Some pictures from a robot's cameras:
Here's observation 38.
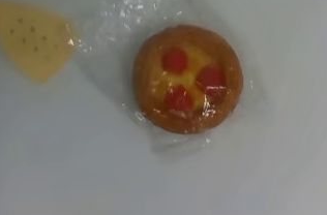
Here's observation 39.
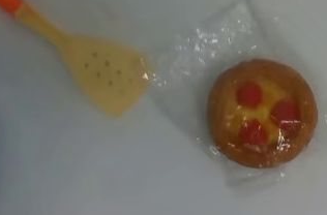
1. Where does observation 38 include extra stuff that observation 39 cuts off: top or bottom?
bottom
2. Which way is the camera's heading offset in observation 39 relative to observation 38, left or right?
left
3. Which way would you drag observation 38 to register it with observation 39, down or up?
down
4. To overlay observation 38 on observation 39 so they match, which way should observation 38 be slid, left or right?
right
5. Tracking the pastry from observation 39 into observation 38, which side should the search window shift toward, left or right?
left
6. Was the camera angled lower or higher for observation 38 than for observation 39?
lower
